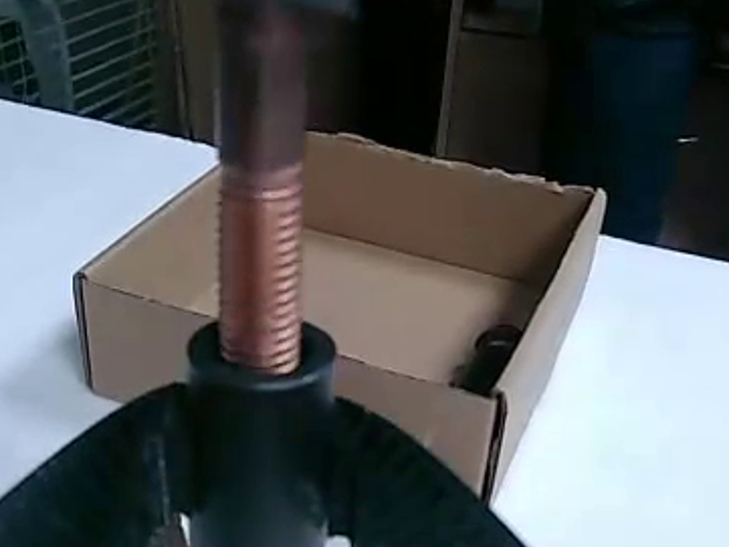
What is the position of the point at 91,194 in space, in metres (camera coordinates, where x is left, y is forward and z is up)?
(0.147, 0.483, 0.043)

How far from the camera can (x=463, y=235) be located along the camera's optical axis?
0.422m

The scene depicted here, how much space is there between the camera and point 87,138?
554mm

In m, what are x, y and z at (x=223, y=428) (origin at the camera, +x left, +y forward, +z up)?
(0.019, 0.120, -0.021)

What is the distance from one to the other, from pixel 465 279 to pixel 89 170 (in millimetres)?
230

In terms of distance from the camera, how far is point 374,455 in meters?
0.120

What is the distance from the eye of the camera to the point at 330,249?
17.22 inches

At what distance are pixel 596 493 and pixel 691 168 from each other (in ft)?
2.988

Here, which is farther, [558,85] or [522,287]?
[558,85]

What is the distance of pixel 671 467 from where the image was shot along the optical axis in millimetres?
323

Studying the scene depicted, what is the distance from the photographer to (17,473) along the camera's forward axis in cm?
29.6

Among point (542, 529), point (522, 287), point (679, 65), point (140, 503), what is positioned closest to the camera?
point (140, 503)

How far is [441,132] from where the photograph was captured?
123.5 centimetres

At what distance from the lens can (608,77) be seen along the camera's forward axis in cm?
93.5

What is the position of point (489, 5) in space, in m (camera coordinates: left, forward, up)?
(-0.161, 1.202, 0.347)

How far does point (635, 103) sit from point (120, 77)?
827 millimetres

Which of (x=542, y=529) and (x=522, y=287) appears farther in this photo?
(x=522, y=287)

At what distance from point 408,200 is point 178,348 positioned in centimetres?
15.7

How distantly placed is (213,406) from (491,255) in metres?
0.313

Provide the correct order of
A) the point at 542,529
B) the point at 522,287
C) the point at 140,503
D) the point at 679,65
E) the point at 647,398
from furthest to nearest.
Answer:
the point at 679,65, the point at 522,287, the point at 647,398, the point at 542,529, the point at 140,503

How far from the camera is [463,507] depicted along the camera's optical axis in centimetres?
10.9

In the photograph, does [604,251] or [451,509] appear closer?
[451,509]

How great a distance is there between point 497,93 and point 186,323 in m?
0.960
